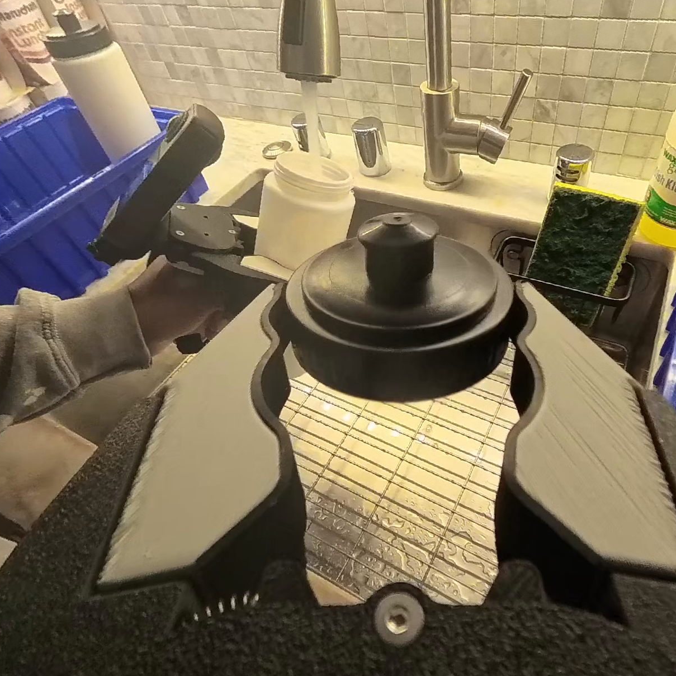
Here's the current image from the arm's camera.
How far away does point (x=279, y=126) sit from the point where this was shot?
Approximately 769 mm.
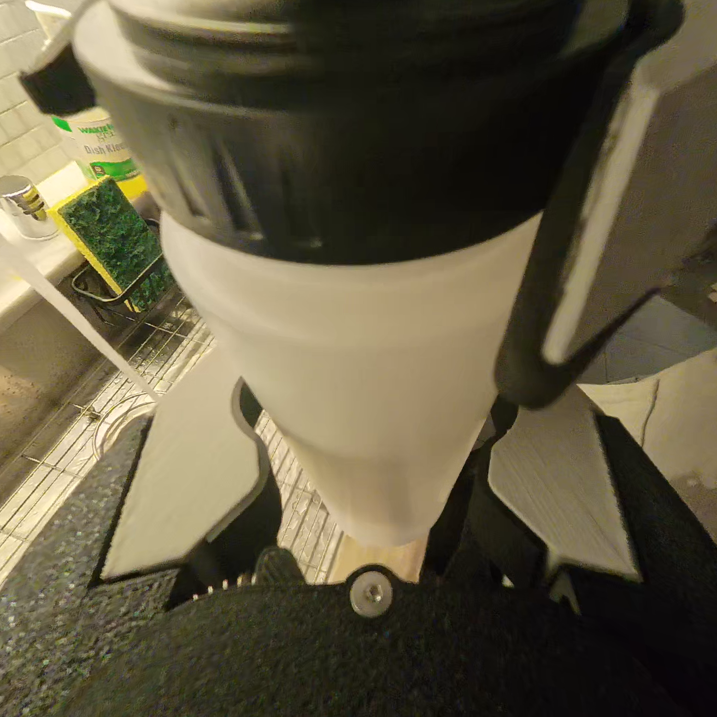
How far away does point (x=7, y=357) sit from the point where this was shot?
Approximately 451 mm.
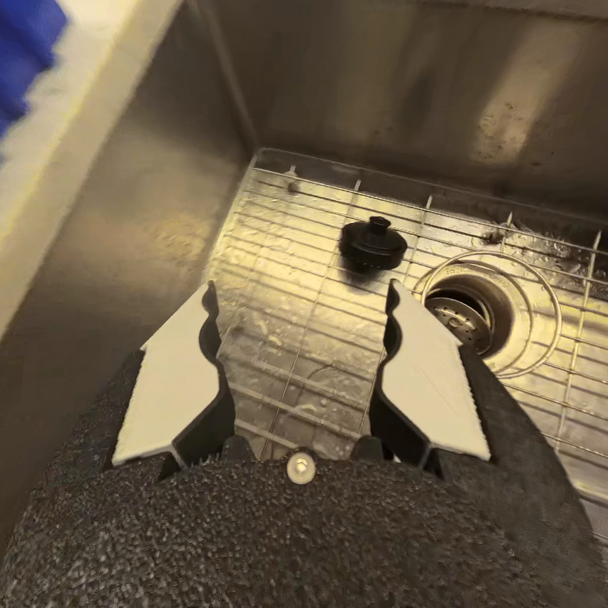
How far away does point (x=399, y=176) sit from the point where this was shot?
Approximately 279 mm.
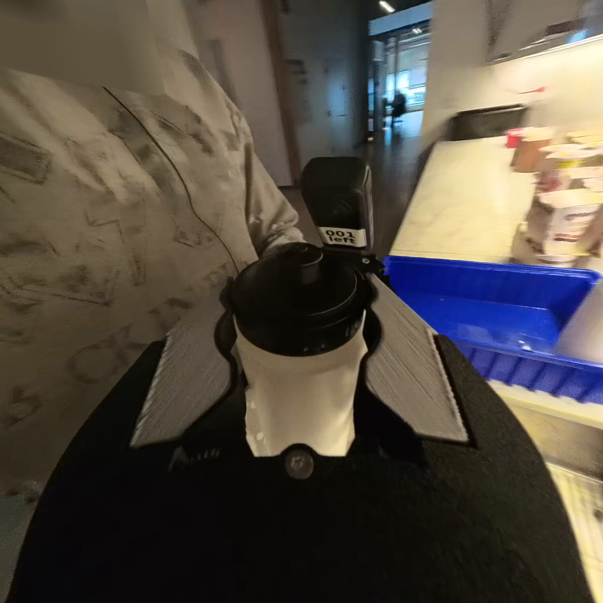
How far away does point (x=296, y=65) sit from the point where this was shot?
Approximately 4398 mm.
